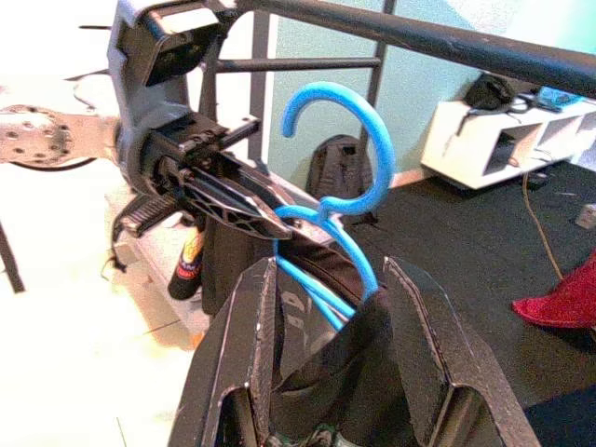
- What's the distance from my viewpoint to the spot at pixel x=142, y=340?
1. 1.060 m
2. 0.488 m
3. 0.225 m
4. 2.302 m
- 1.
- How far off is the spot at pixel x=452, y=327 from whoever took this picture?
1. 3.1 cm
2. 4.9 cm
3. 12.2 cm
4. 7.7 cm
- 4.
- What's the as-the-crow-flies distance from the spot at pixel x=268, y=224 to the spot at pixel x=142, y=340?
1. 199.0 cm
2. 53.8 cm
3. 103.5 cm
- 3.
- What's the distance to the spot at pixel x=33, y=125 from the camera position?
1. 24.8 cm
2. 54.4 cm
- 1.
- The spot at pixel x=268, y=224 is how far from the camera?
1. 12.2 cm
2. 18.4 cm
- 2.
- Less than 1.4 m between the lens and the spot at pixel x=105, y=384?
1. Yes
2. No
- 1.
